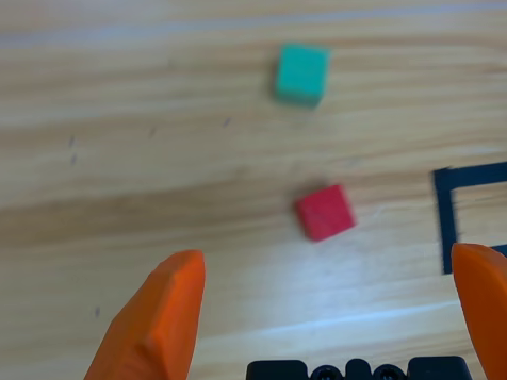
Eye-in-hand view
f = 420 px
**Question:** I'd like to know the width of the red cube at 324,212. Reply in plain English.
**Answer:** The red cube at 324,212 has a width of 0.042 metres.

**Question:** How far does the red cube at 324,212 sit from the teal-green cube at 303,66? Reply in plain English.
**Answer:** A straight line from the teal-green cube at 303,66 to the red cube at 324,212 would be 0.123 metres long.

